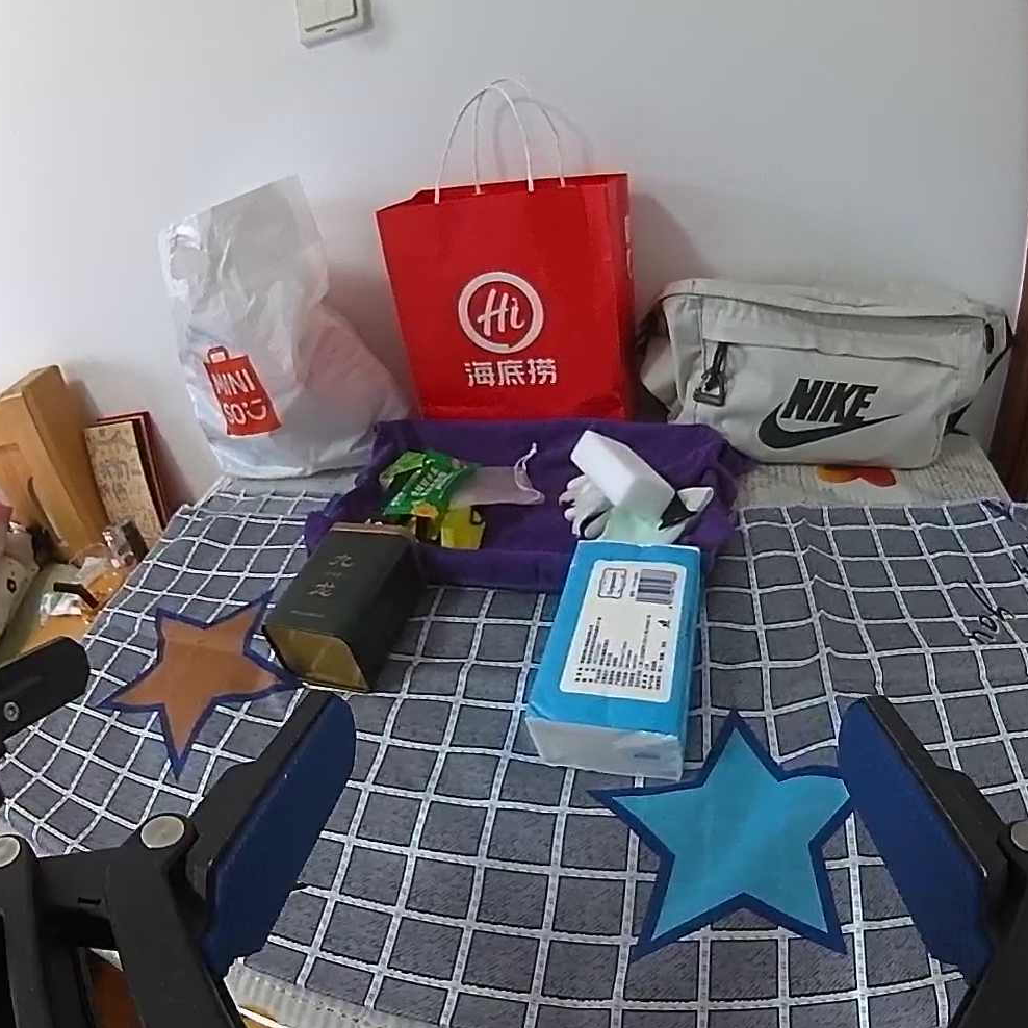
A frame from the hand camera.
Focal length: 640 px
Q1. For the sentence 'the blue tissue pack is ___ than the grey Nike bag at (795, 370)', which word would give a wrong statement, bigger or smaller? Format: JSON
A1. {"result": "bigger"}

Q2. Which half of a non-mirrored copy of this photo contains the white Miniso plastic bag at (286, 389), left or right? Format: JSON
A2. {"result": "left"}

